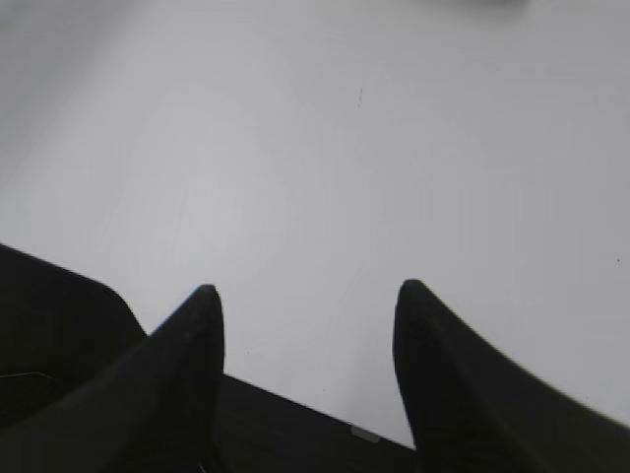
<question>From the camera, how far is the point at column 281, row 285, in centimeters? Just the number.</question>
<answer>32.5</answer>
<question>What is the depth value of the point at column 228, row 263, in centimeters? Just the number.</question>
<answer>32.8</answer>
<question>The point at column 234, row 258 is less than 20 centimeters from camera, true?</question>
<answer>nope</answer>
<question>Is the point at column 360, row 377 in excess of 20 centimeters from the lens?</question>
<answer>yep</answer>
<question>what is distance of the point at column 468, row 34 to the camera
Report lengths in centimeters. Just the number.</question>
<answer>42.1</answer>
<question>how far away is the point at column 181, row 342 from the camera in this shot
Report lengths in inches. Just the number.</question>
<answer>3.5</answer>
